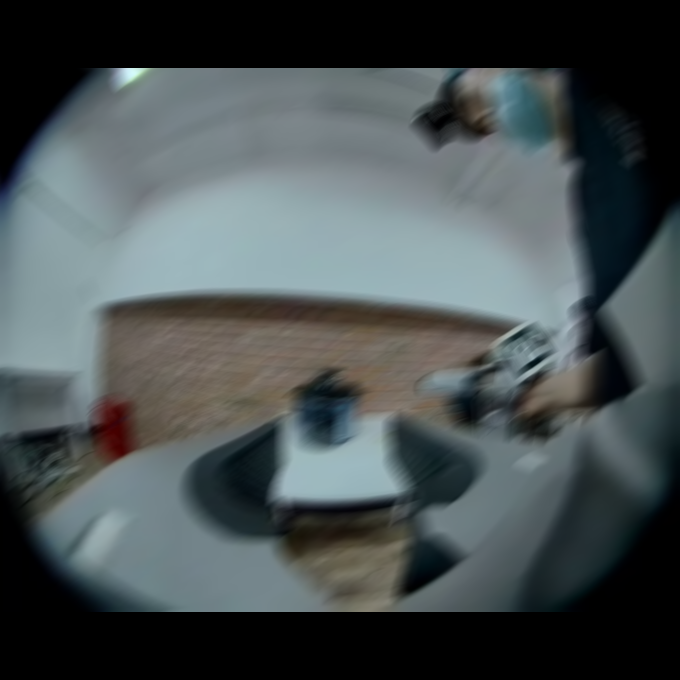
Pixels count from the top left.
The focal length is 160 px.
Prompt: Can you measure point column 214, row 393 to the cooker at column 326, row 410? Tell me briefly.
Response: Around 31.2 inches, point to point.

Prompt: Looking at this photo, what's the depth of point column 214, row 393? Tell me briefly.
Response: 32.1 inches.

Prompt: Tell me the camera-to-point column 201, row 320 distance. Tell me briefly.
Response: The depth is 34.5 inches.

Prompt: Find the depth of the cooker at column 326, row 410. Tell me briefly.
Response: Looks like 20.2 inches.

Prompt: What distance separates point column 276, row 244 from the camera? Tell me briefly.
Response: It's 33.5 inches away.

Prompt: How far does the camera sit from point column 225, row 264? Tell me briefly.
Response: Close to 31.5 inches.

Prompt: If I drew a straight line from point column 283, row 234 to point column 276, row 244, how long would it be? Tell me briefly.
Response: Looks like 3.6 inches.

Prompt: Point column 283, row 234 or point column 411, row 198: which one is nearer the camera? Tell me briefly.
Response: That's point column 283, row 234.

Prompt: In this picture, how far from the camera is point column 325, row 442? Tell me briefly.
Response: The depth is 19.5 inches.

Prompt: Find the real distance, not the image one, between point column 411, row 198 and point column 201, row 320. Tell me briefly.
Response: approx 76.0 inches

